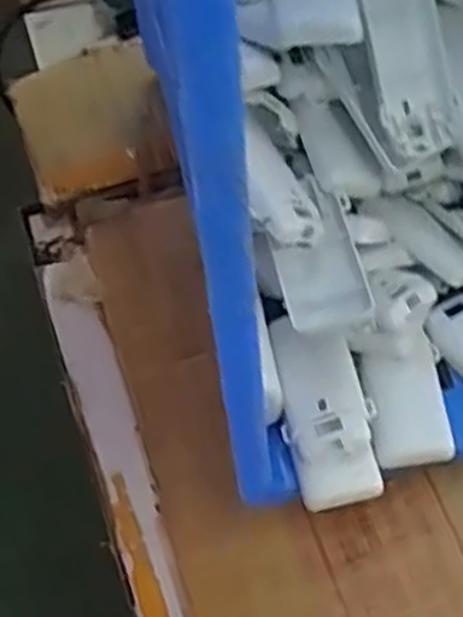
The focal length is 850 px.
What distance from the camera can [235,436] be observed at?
40.6 centimetres

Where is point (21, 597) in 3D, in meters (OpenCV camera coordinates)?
(-0.369, 0.508, 1.495)

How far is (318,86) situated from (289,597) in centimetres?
28.5

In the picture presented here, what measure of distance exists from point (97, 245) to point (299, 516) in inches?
10.37

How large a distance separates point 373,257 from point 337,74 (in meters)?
0.10

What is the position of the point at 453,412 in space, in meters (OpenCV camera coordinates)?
(0.128, 0.060, 0.479)

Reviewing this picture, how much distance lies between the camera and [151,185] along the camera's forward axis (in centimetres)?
67.9

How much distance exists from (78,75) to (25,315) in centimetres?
130.2

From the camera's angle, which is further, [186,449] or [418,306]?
[186,449]

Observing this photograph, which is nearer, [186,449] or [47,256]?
[186,449]

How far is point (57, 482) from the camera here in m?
2.19

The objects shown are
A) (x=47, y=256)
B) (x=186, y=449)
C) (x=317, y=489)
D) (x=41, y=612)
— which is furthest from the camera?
(x=41, y=612)

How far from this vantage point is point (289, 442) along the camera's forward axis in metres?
0.47

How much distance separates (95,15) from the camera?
0.84 metres

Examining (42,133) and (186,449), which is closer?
(186,449)

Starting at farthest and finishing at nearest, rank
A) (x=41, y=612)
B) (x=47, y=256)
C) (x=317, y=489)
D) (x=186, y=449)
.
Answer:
(x=41, y=612) > (x=47, y=256) > (x=186, y=449) > (x=317, y=489)

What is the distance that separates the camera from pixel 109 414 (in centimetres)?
55.6

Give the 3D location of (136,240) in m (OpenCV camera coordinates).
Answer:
(-0.067, -0.047, 0.635)

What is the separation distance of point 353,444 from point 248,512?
0.08 meters

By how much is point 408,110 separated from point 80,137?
1.018 ft

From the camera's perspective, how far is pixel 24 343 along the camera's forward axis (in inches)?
78.58

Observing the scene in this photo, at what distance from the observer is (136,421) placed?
552mm

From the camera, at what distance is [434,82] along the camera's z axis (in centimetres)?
49.1
